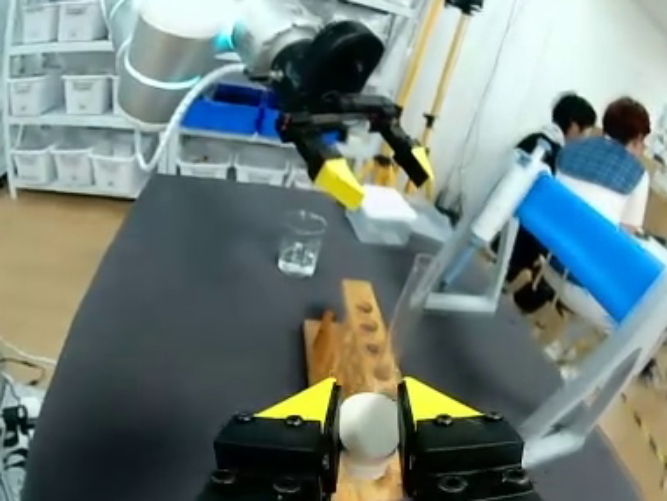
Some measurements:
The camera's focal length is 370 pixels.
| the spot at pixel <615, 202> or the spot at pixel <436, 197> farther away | spot at pixel <436, 197> |
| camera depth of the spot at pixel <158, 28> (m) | 0.30 |
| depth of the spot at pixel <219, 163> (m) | 2.02 |
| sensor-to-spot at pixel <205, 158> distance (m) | 2.17 |
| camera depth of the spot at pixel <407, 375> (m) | 0.44 |
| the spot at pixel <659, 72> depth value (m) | 2.39 |
